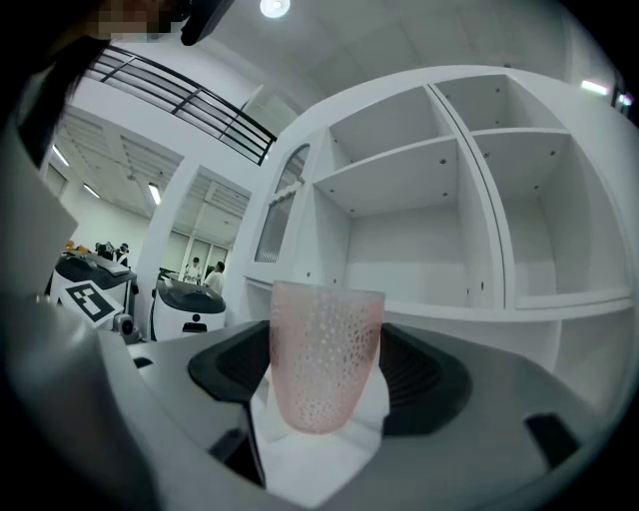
Of the spot at pixel (267, 253) and the pink dimpled cup at (324, 354), the more remote from the camera is the spot at pixel (267, 253).
Between the spot at pixel (267, 253) and the pink dimpled cup at (324, 354), the distance is 0.469 m.
The spot at pixel (338, 182) appears at a camera distance of 0.413 m.
Of the spot at pixel (226, 213) and the spot at pixel (310, 370), the shallower in depth is the spot at pixel (310, 370).
